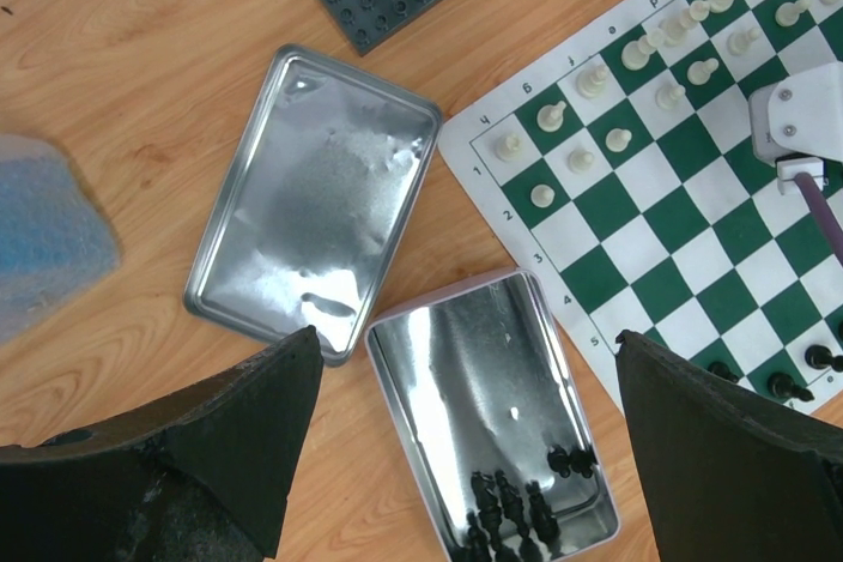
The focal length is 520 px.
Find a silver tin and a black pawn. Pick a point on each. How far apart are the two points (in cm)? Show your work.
Silver tin: at (321, 185), depth ≈ 35.4 cm
Black pawn: at (783, 387), depth ≈ 38.7 cm
Offset across the image ≈ 36.8 cm
Depth offset = 38.7 - 35.4 = 3.3 cm
Distance = sqrt(offset across the image^2 + depth offset^2) = sqrt(36.8^2 + 3.3^2) = 36.9 cm
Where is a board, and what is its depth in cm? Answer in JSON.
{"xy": [671, 251], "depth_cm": 37.7}
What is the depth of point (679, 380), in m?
0.106
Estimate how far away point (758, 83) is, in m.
0.373
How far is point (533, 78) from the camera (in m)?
0.361
